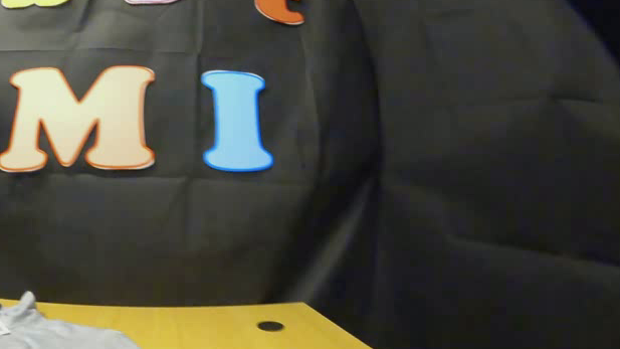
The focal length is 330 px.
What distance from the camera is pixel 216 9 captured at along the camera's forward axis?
77.9 centimetres

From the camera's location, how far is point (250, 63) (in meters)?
0.787

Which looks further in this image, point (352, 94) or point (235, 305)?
point (352, 94)

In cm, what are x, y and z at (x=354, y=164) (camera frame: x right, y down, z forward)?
(11.9, -3.3, 85.5)

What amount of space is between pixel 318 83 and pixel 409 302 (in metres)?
0.671

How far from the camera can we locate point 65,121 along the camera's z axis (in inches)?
21.84

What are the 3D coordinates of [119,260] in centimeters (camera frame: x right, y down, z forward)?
(-40.2, 20.5, 57.5)

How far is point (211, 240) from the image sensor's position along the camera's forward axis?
67.2 centimetres

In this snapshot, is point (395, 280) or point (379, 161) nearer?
point (395, 280)

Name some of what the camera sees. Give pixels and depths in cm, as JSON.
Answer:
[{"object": "black cloth wall", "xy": [447, 215], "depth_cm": 71.4}]

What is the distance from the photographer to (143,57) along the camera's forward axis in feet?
2.185

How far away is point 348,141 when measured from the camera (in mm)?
858

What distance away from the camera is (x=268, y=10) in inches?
34.08

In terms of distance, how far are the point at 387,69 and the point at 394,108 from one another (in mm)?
136

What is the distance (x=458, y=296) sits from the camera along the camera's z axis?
0.646 m

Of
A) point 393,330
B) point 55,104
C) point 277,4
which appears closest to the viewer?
point 55,104

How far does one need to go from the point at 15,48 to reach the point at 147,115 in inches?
17.23

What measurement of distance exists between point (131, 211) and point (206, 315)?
302 millimetres
